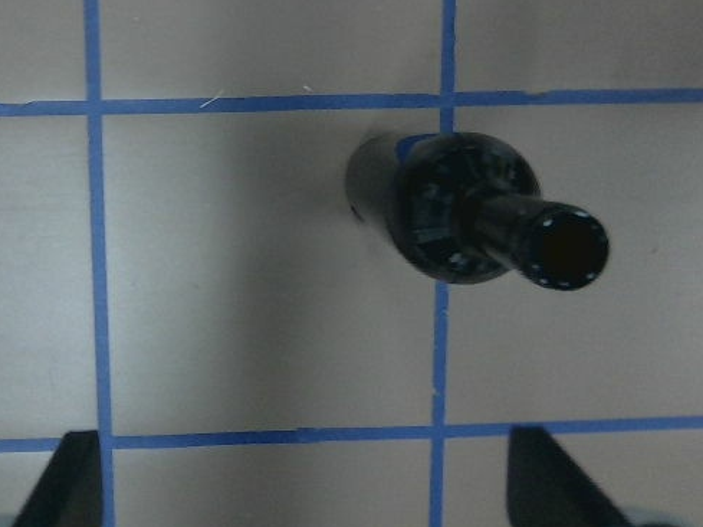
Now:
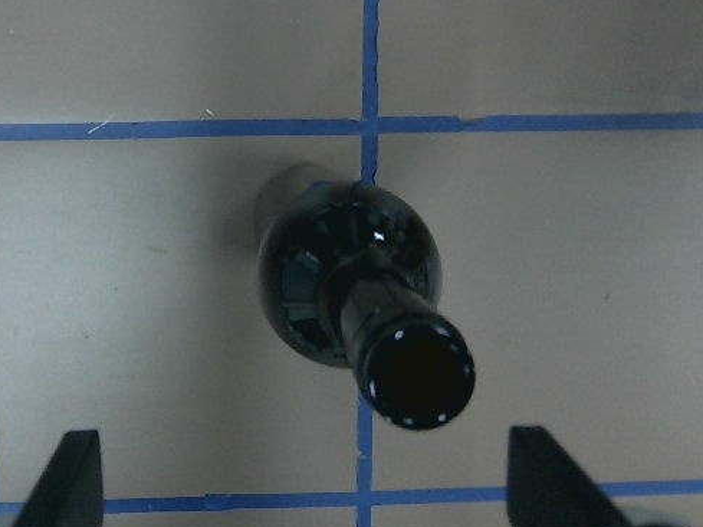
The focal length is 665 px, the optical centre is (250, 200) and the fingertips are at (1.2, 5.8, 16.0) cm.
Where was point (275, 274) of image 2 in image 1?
[405, 210]
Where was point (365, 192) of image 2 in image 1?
[474, 138]
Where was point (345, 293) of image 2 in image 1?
[475, 214]
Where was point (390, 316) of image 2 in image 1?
[538, 212]
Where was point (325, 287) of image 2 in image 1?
[458, 211]
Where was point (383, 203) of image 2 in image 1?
[492, 146]
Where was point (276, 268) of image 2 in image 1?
[406, 205]
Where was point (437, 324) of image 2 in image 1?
[576, 210]
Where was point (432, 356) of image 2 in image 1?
[578, 236]
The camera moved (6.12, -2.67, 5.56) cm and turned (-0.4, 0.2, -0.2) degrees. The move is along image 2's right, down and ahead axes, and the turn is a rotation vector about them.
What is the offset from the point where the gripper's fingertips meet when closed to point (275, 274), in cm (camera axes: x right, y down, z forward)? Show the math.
Match in image 1: (405, 210)
Lens distortion: small
Corrected for the turn = (405, 210) rotated by (0.4, -0.2, 0.2) degrees = (403, 206)
Parallax in x = 403 - 275 = 128 px
Pixels from centre = 403 - 250 = 153 px
Depth = (focal length · move right - pixels from centre · move ahead) / parallax = (665 · 6.12 - 153 · 5.56) / 128 = (4069.8 - 850.68) / 128 = 3219.12 / 128 = 25.1 cm
Right of the camera = (x - centre x) · depth / focal length = (275 - 250) · 25.1 / 665 = 0.9 cm
Down from the camera = (y - centre y) · depth / focal length = (274 - 200) · 25.1 / 665 = 2.8 cm
From the fingertips = (right, down, depth) - fingertips = (0.9, 2.8, 25.1) - (1.2, 5.8, 16.0) = (-0.3, -3.0, 9.1) cm
Would the fingertips close on that exact spot? no
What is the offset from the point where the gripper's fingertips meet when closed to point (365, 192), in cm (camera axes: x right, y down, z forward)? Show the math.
Match in image 1: (474, 138)
Lens distortion: small
Corrected for the turn = (474, 138) rotated by (0.4, -0.2, 0.2) degrees = (472, 134)
Parallax in x = 472 - 365 = 107 px
Pixels from centre = 472 - 250 = 222 px
Depth = (focal length · move right - pixels from centre · move ahead) / parallax = (665 · 6.12 - 222 · 5.56) / 107 = (4069.8 - 1234.32) / 107 = 2835.48 / 107 = 26.5 cm
Right of the camera = (x - centre x) · depth / focal length = (365 - 250) · 26.5 / 665 = 4.6 cm
Down from the camera = (y - centre y) · depth / focal length = (192 - 200) · 26.5 / 665 = -0.3 cm
From the fingertips = (right, down, depth) - fingertips = (4.6, -0.3, 26.5) - (1.2, 5.8, 16.0) = (3.4, -6.1, 10.5) cm
Would the fingertips close on that exact spot? no
